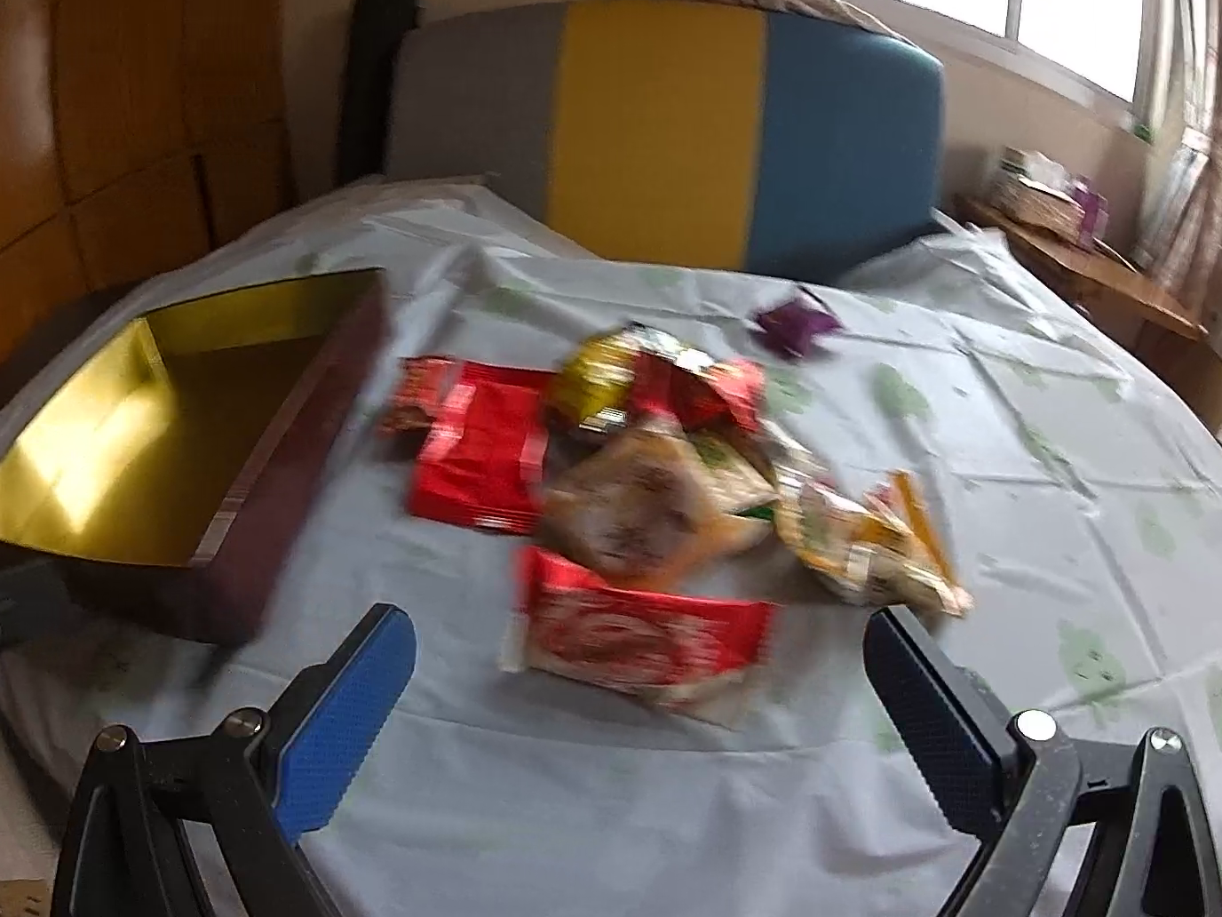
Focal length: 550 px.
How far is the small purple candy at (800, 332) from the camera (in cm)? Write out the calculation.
True size ~ 4.7 cm
Endpoints: (775, 304), (816, 350)
Size in pixels = sqrt((816 - 775)**2 + (350 - 304)**2) = 62 px
Distance from the camera = focal length * true size / size in pixels = 550 * 4.7 / 62 = 41.7 cm
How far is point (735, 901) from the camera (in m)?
0.124
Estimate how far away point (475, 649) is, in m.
0.194
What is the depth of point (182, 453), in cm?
27.1
